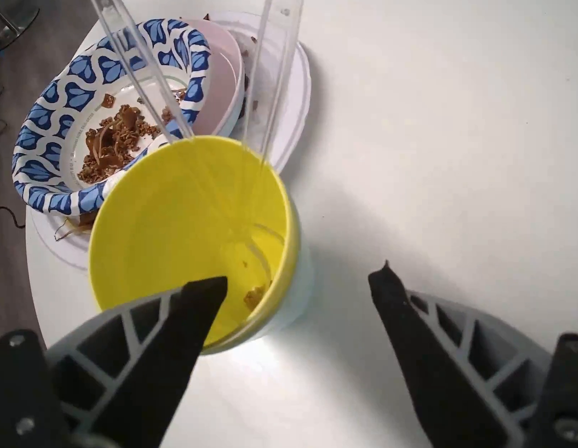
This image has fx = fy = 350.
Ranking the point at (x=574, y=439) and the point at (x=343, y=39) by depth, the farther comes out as the point at (x=343, y=39).
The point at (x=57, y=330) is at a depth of 0.240 m.
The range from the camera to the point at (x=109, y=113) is 0.302 m.
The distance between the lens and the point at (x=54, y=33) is 2.276 m.
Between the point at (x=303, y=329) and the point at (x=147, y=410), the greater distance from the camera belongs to the point at (x=303, y=329).
